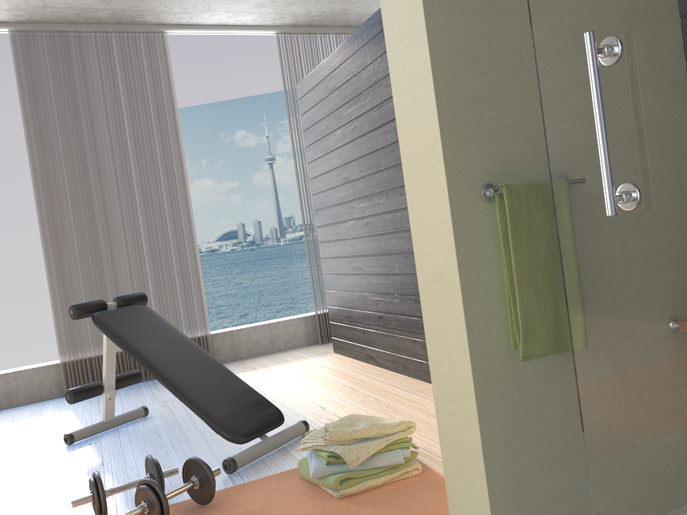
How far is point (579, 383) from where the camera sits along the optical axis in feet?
3.76

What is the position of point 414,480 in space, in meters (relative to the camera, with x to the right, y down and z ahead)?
(0.25, 0.79, 2.12)

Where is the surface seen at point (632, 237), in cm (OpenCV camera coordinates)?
(48, -3, 99)

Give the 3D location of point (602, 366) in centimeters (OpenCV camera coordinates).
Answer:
(47, 20, 109)

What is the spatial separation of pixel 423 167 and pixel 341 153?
2.63 metres

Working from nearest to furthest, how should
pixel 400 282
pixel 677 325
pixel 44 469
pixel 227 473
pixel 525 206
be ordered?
pixel 677 325 → pixel 525 206 → pixel 227 473 → pixel 44 469 → pixel 400 282

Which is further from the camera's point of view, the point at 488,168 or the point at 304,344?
the point at 304,344

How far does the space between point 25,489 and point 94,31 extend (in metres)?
3.43

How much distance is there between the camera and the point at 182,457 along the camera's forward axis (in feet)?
8.93

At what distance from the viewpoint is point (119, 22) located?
455 centimetres

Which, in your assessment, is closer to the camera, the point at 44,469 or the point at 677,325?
the point at 677,325

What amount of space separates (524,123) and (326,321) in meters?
3.96

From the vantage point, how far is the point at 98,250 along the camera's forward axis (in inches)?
178

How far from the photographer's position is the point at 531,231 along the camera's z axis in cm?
143

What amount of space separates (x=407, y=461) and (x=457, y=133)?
1272 millimetres

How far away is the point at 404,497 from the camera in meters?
2.00

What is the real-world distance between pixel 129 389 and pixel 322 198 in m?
2.03

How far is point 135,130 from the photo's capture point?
4.64m

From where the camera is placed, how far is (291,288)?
3460cm

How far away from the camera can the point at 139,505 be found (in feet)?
6.47

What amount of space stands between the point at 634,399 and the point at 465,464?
591 mm

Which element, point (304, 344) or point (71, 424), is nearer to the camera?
point (71, 424)

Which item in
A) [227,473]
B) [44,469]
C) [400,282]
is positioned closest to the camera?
[227,473]
